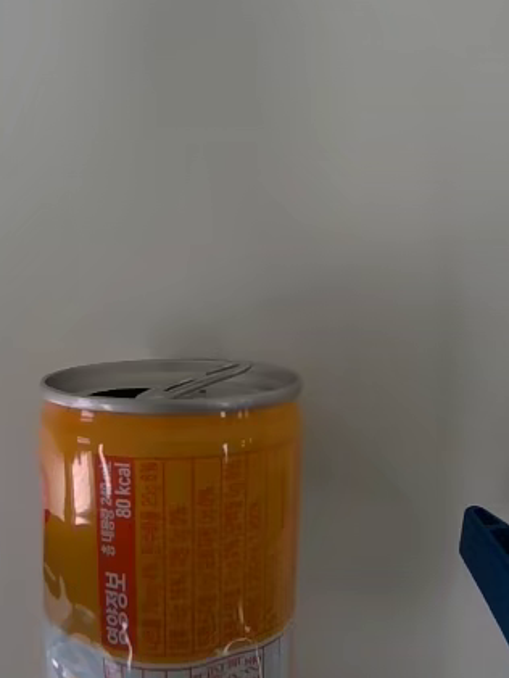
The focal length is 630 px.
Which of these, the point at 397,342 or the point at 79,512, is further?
the point at 397,342

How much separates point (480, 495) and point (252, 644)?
0.069 metres

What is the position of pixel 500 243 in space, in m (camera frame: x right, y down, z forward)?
(0.056, -0.022, 0.146)

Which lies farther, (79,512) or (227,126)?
(227,126)

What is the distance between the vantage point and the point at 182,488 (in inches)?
4.17

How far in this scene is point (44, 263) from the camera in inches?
5.98

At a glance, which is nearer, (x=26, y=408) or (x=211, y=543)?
(x=211, y=543)

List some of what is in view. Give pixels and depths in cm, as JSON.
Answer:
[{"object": "orange-and-white can", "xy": [168, 604], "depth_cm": 10.6}]

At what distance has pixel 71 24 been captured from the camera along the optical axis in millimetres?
146

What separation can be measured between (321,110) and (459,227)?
0.136 feet

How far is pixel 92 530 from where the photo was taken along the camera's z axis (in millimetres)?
105

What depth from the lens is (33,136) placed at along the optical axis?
0.149 m

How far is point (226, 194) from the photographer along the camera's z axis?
14.8 centimetres

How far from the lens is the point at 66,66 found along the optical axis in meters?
0.147

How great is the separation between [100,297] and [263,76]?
0.064 m

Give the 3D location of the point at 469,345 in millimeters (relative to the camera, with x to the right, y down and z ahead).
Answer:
(50, 2, 149)

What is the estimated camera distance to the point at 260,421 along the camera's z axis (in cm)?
11.5

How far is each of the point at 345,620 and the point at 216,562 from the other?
64 millimetres
